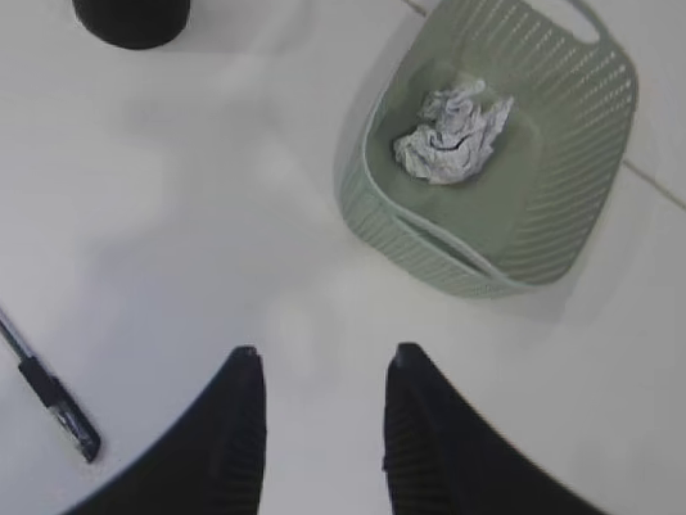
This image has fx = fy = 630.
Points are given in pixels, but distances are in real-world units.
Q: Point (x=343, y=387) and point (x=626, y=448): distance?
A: around 0.212 m
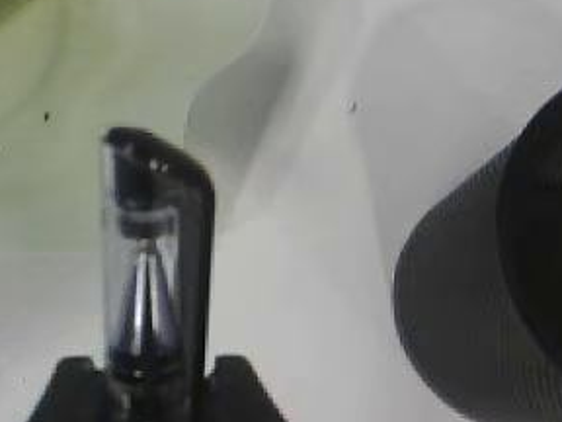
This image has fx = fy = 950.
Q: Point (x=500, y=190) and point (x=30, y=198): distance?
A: around 0.151 m
